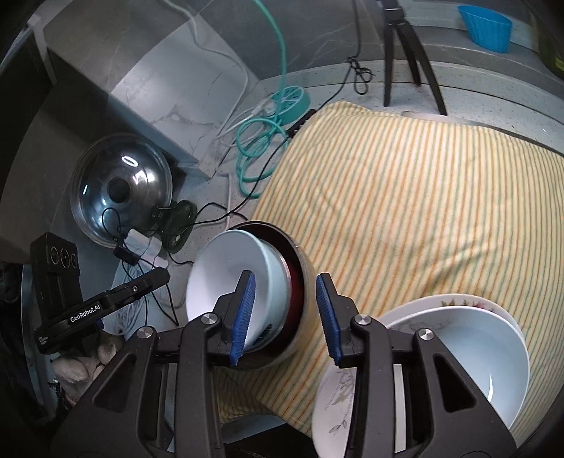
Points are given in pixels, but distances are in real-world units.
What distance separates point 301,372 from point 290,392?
29mm

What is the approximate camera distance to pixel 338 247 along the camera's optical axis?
22.9 cm

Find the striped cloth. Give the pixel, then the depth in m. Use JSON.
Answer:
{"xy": [405, 193], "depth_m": 0.208}

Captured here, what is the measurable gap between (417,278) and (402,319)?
6.7 cm

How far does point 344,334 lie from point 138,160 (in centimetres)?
61.9

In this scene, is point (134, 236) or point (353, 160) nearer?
point (353, 160)

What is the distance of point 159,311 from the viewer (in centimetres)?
40.7

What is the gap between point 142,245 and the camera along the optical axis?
1.366 feet

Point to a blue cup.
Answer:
(486,28)

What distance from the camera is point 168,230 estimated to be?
476 millimetres

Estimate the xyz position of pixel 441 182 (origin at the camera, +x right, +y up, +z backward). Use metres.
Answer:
(0.172, 0.045, -0.188)

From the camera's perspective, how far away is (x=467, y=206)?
163 mm

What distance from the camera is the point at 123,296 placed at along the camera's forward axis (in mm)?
145

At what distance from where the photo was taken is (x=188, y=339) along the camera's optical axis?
0.211 ft

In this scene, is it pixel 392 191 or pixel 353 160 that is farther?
pixel 353 160

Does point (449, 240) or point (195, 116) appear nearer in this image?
point (449, 240)

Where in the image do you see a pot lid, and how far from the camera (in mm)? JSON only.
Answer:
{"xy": [120, 186], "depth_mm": 420}

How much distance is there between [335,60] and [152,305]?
69.1 cm

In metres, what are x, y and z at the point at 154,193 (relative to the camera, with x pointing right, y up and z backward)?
(-0.344, 0.081, -0.508)

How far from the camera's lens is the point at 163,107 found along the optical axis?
0.362 meters
